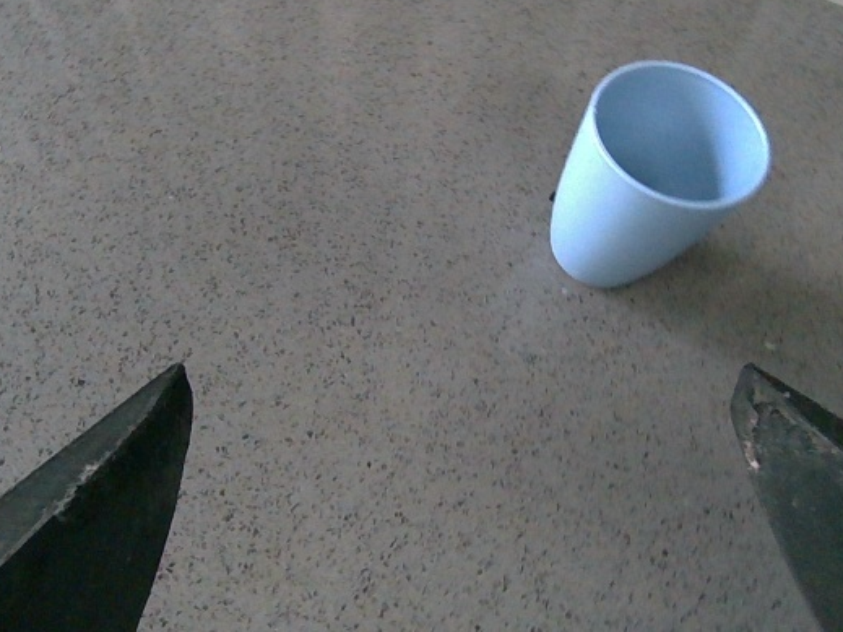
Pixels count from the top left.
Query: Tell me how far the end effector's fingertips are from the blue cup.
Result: I'd put it at 26.4 centimeters.
